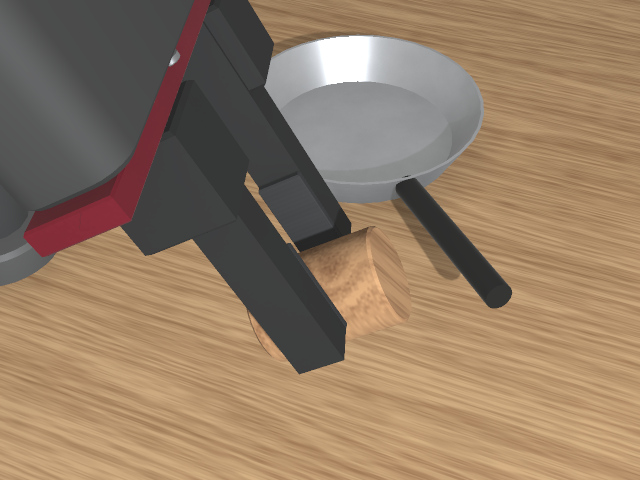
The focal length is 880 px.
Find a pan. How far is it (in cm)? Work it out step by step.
Pixel: (386, 129)
Edge pixels: (354, 202), (481, 121)
Apparent span = sqrt((481 - 354)^2 + (202 - 121)^2) = 151 px
Actual span ≈ 14.6 cm
Distance from the camera = focal length * actual span / apparent span = 880 * 14.6 / 151 = 85.1 cm
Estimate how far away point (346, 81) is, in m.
0.951
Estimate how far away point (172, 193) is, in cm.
17.6
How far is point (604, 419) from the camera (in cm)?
65.3
